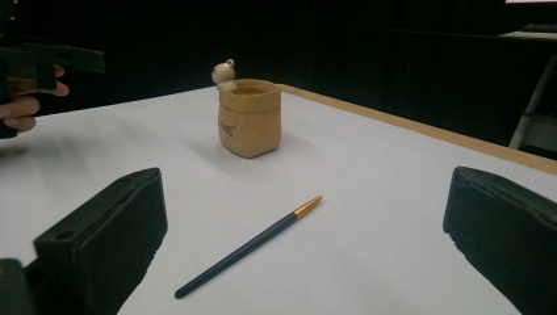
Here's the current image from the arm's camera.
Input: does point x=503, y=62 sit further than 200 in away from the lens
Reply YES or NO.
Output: NO
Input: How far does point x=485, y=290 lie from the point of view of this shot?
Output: Close to 7.3 in.
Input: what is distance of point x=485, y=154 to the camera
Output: It's roughly 14.2 in from the lens.
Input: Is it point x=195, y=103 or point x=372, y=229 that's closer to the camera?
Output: Point x=372, y=229, by the look of it.
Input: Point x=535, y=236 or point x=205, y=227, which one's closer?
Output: Point x=535, y=236, I think.
